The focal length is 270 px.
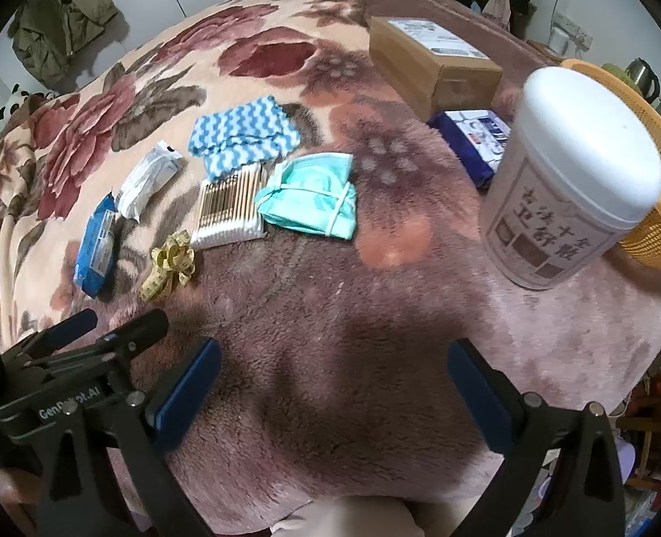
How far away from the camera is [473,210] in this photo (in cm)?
20.7

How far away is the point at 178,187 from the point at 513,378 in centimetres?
35.5

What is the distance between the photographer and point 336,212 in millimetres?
197

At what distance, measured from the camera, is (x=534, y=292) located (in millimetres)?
173

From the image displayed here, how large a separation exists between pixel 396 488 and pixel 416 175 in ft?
0.80

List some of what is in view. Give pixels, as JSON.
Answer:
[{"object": "white canister", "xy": [572, 176]}]

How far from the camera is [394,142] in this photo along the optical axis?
230 millimetres

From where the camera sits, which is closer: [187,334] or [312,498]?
[312,498]

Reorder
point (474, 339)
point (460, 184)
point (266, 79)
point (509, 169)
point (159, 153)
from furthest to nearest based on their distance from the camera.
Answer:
point (266, 79), point (159, 153), point (460, 184), point (474, 339), point (509, 169)

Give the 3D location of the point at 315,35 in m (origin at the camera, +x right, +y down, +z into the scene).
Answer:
(-0.026, -0.400, 0.337)

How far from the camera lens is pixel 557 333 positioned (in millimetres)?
152

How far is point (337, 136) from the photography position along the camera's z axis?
24.3 cm

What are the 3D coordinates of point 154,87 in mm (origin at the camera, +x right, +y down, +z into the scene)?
(-380, -393, 396)

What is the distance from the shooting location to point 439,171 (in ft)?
0.71

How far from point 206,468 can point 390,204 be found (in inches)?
10.31

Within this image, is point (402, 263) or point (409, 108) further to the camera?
point (409, 108)

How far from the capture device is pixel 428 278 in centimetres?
18.5

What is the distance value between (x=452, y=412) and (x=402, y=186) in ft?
0.58
